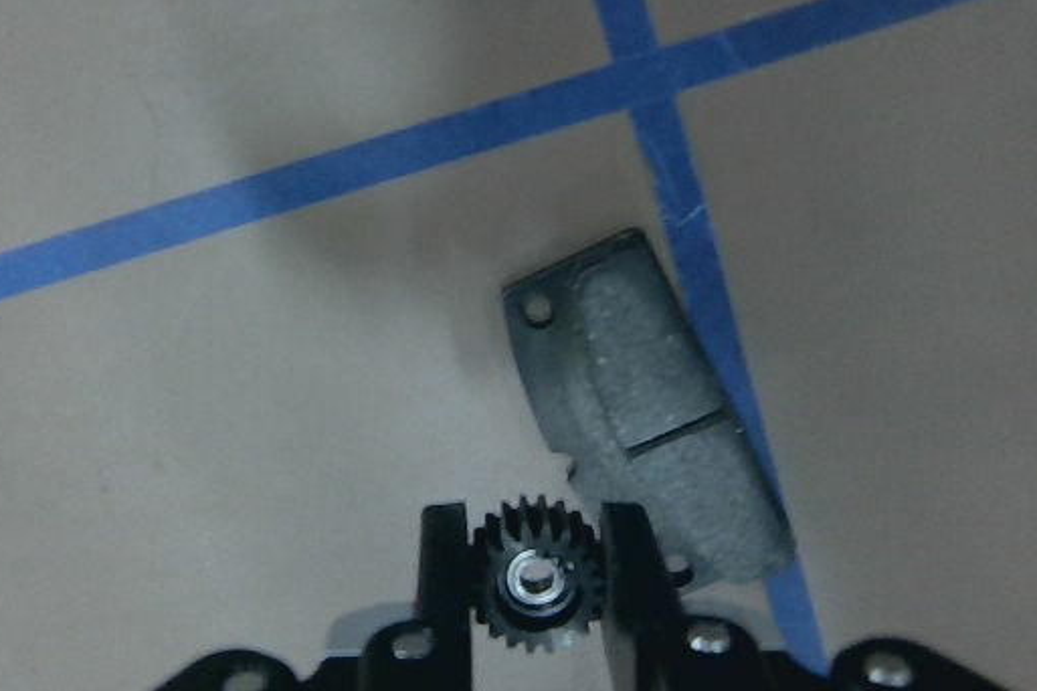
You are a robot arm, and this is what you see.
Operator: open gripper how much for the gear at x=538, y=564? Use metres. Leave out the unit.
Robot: 0.018
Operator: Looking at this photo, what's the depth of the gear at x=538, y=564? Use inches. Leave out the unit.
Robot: 5.6
